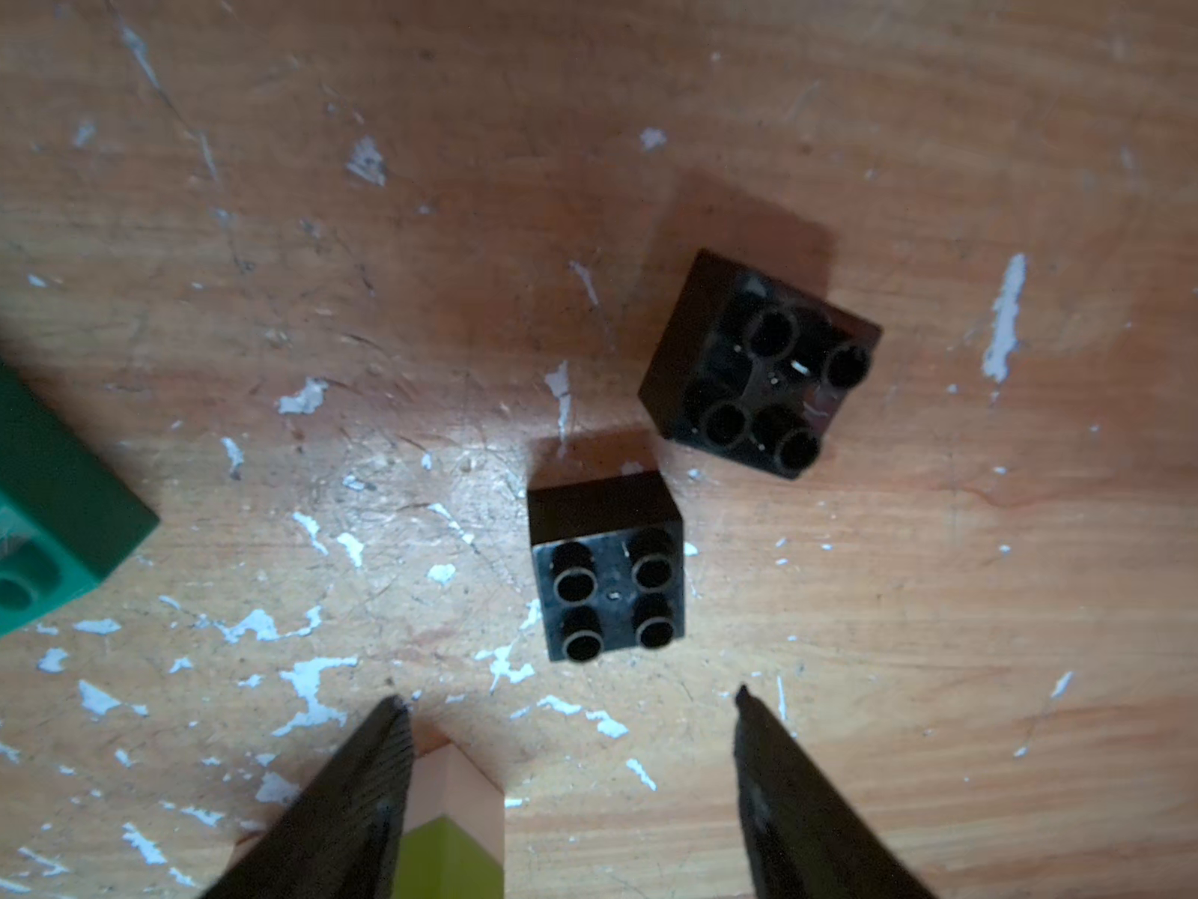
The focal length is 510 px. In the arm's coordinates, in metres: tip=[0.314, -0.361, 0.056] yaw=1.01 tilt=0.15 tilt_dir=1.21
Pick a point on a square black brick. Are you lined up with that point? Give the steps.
Square black brick: pixel (609, 541)
Spot straight below the gripper: (554, 649)
Gap right in the picture ~ 0.011 m
Gap up in the picture ~ 0.025 m
Picture right, in the arm's axes = (cos(yaw), sin(yaw)) = (cos(1.01), sin(1.01)) = (0.532, 0.847)
Picture up, in the arm's axes = (-sin(yaw), cos(yaw)) = (-0.847, 0.532)
Move = gap right * picture right + gap up * picture up = 0.011 * (0.532, 0.847) + 0.025 * (-0.847, 0.532) = (-0.015, 0.023) m
New position = tip + move = (0.314, -0.361) + (-0.015, 0.023) = (0.299, -0.338) m
Distance to move = sqrt((-0.015)**2 + 0.023**2) = 0.027 m
Lined up (within 0.02 m)? 0.027 >= 0.02, so no
